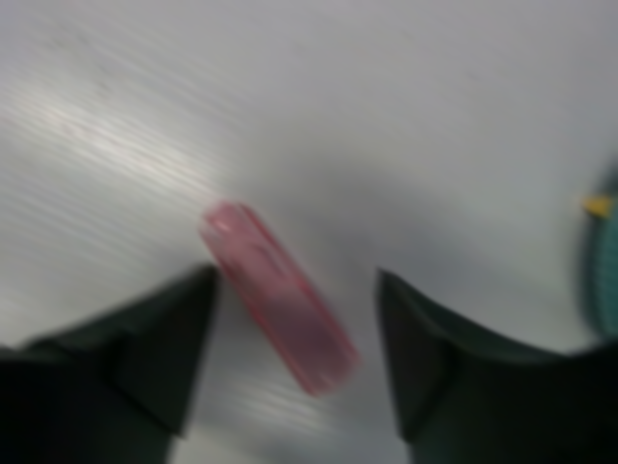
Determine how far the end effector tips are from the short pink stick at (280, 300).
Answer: 1.1 cm
